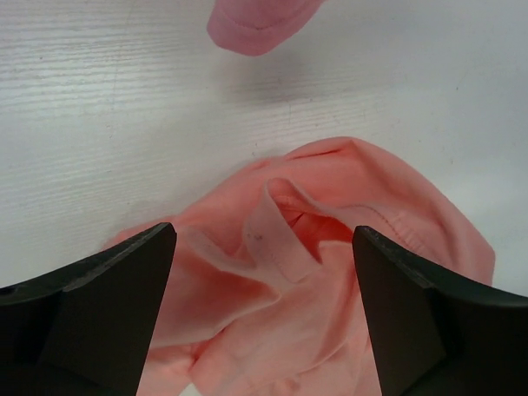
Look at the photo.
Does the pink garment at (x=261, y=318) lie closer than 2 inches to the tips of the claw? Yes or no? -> No.
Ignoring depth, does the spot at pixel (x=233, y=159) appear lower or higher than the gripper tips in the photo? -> Higher.
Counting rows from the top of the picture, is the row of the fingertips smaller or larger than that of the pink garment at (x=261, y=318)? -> Smaller.
